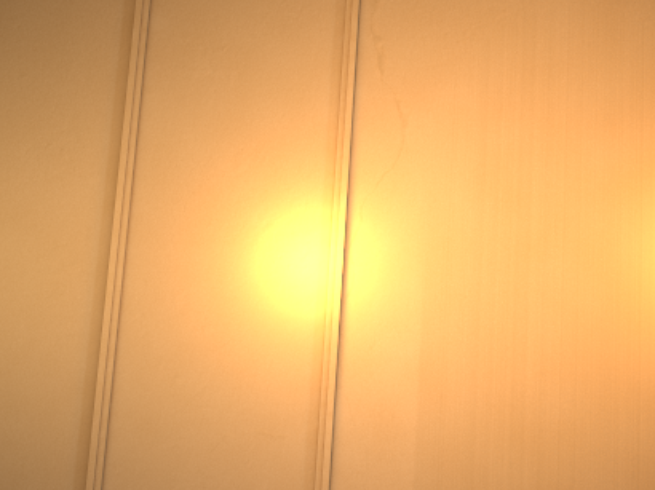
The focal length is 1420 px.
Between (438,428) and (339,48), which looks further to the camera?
(339,48)

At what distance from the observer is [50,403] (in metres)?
4.30

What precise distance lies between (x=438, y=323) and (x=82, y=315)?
1.07 meters

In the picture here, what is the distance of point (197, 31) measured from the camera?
4569mm

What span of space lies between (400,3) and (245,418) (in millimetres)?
1384

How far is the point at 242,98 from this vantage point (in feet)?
14.8

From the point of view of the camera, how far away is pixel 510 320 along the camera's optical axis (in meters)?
4.14

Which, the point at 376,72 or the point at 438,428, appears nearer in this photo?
the point at 438,428

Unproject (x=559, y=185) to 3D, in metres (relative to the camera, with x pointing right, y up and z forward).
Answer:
(0.69, 0.18, 4.19)

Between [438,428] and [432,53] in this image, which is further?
[432,53]

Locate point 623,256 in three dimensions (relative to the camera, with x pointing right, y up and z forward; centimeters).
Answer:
(86, -3, 405)

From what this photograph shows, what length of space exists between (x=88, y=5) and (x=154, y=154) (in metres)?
0.53

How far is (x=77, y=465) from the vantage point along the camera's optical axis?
426 cm

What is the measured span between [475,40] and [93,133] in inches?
47.8

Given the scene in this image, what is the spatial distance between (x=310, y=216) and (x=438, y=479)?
90 centimetres

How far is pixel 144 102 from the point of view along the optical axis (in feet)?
14.8

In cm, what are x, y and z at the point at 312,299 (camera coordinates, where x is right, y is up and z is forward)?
(-4, -16, 432)

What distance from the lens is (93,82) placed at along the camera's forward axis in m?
4.53

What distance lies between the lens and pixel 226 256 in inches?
173

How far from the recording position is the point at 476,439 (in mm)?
4090

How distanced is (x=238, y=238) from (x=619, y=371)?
1234mm
